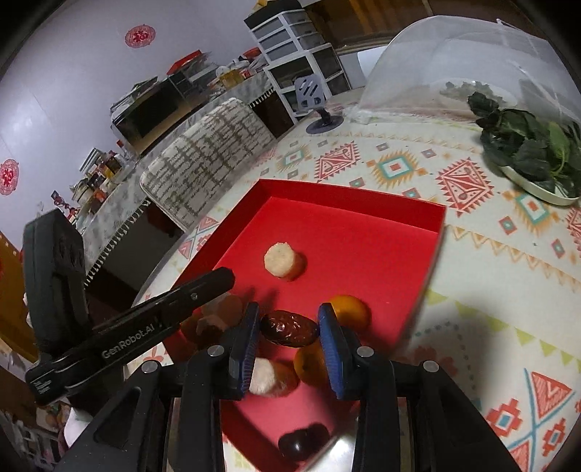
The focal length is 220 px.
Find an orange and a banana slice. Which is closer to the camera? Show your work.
Orange: at (350, 312), depth ≈ 14.1 cm
Banana slice: at (280, 260), depth ≈ 20.1 cm
Depths: 14.1 < 20.1
Closer: orange
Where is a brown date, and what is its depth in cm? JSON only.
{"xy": [288, 328], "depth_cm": 10.5}
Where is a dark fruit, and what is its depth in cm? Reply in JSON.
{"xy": [303, 440], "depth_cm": 10.2}
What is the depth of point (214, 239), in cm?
26.7
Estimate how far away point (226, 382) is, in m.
0.069
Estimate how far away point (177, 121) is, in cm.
96.9
